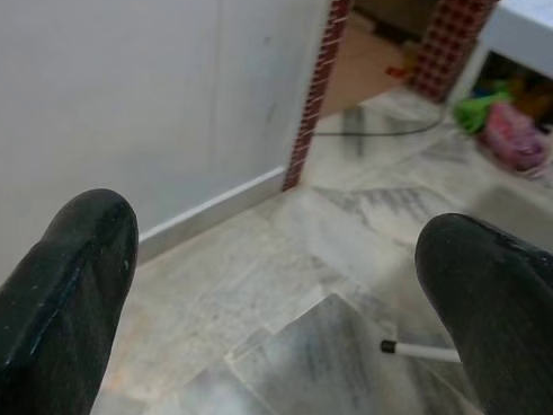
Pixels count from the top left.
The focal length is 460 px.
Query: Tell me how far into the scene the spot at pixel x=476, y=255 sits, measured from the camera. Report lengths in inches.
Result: 3.4 in.
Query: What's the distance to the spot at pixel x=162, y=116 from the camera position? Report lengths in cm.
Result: 85.9 cm.
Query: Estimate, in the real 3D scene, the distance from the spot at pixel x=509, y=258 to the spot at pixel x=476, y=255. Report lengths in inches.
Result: 0.3 in.
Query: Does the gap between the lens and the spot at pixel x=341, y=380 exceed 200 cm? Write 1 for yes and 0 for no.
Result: 0
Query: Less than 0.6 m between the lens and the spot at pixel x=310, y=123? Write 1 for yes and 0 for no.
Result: 0
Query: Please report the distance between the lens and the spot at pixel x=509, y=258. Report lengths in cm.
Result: 7.9 cm.
